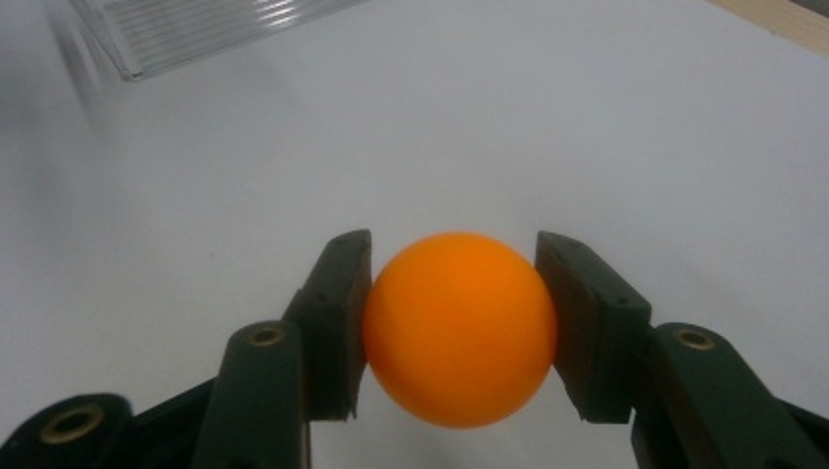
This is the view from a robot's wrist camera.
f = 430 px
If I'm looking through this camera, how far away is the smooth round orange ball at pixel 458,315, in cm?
about 7.2 centimetres

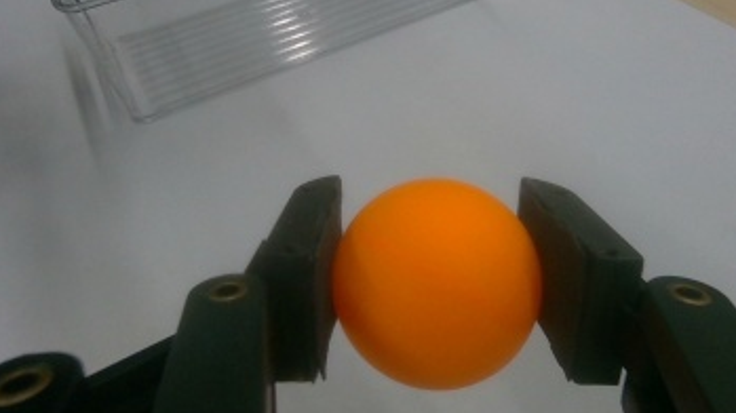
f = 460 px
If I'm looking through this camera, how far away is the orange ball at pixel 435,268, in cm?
about 6.8 centimetres

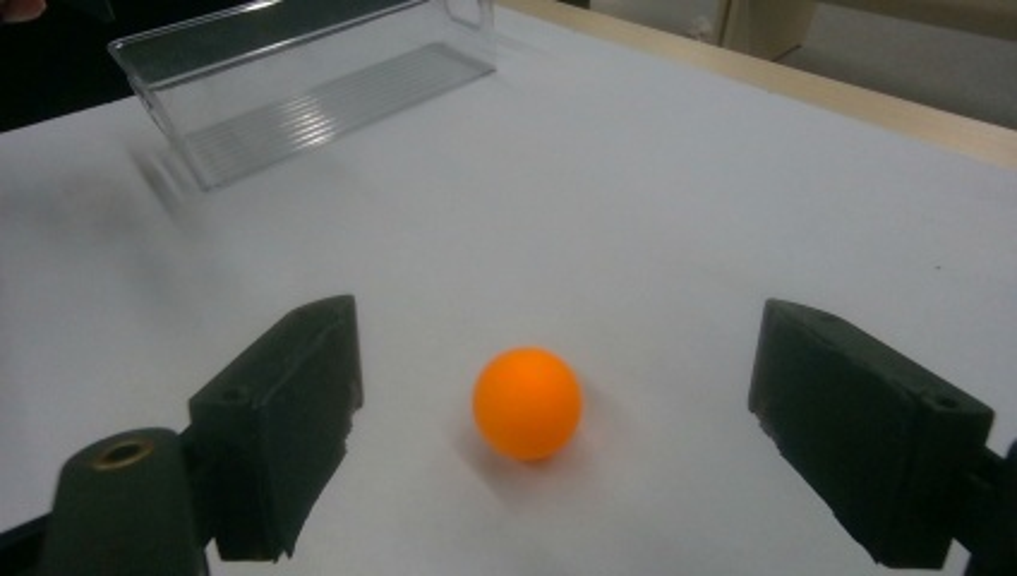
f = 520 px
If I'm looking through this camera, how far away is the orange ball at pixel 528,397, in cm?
about 17.9 centimetres

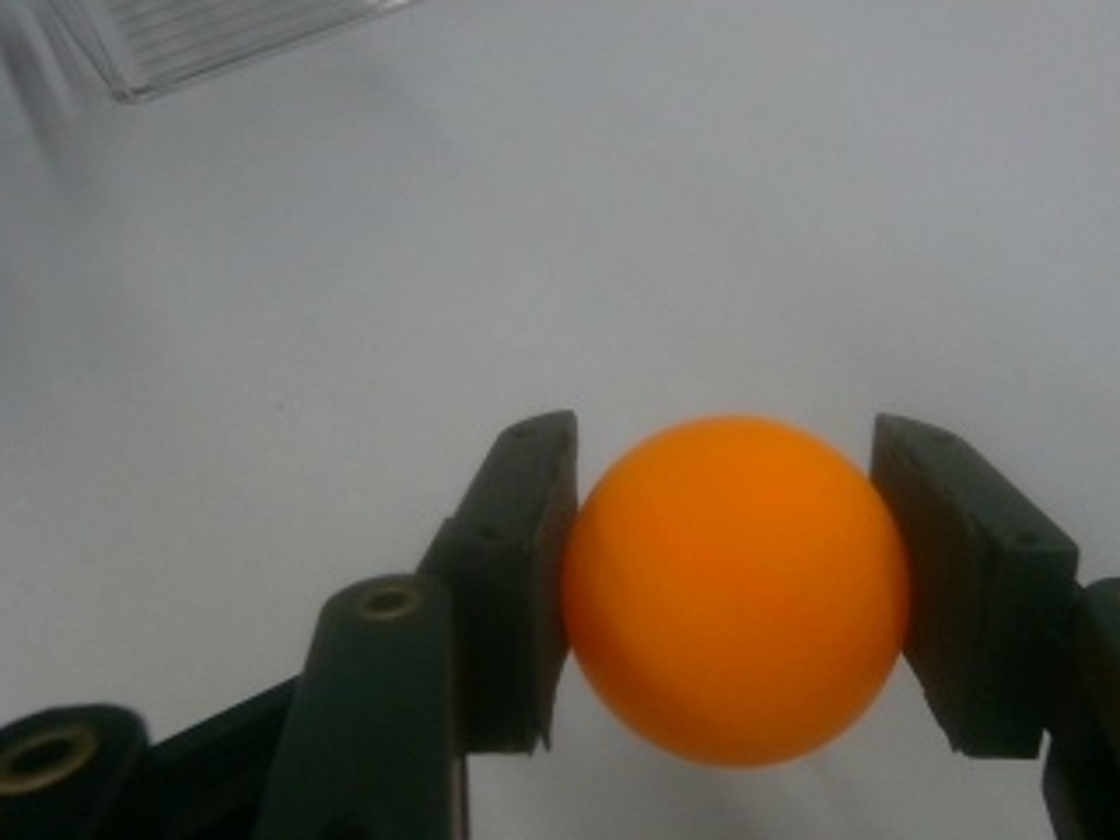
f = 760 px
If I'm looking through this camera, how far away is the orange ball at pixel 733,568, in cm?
about 7.0 centimetres

